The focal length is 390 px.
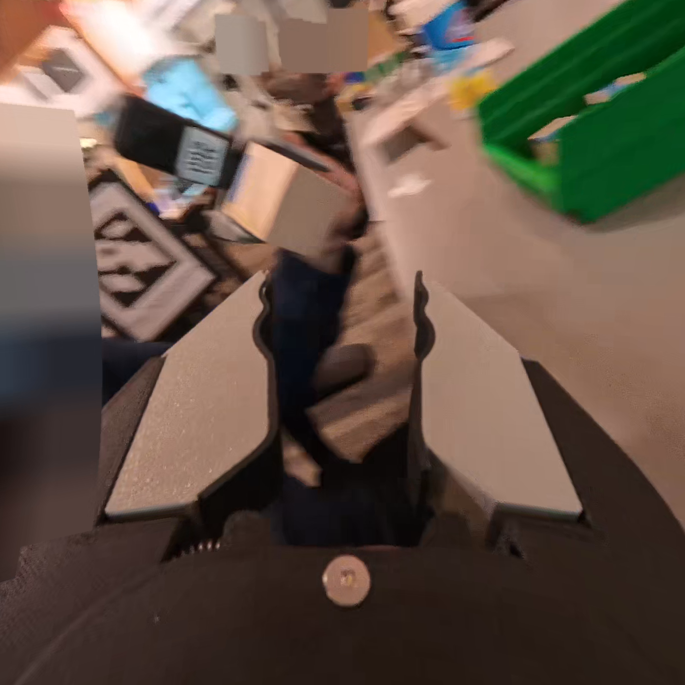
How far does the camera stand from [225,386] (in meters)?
0.085

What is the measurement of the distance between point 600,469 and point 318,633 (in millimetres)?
54

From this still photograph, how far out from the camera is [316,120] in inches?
130.38

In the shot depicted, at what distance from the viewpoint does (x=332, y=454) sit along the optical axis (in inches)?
28.46

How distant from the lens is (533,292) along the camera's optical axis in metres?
0.337

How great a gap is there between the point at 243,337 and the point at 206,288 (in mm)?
821

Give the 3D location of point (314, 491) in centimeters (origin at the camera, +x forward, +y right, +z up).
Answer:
(46.0, -3.2, -16.3)

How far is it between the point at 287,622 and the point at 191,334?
0.069 metres

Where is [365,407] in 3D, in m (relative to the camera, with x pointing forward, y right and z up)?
(1.544, 0.087, -0.238)

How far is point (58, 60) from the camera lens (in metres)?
4.176

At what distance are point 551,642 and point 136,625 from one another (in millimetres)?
48

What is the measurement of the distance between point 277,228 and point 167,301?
2.377ft

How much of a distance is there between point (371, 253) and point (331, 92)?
5.357 feet

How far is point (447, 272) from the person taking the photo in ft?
1.427

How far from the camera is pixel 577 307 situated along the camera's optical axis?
0.989ft

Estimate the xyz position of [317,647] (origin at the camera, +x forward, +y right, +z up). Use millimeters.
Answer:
(47, -3, -34)

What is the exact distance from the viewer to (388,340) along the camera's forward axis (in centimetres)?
174.2

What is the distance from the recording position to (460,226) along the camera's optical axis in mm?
485
